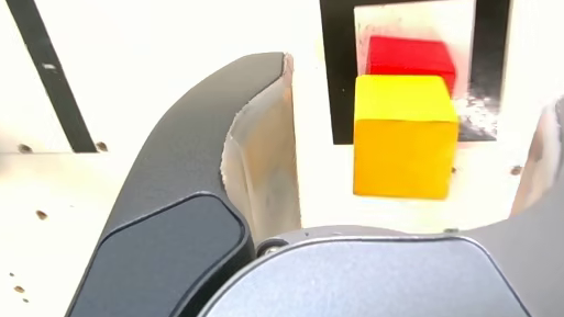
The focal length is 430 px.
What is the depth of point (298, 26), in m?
0.24
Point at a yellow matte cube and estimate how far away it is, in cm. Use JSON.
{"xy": [405, 113], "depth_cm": 17.1}
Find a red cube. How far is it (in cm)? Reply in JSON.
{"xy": [390, 55], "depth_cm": 21.3}
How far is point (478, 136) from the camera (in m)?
0.26
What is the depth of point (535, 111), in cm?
24.3
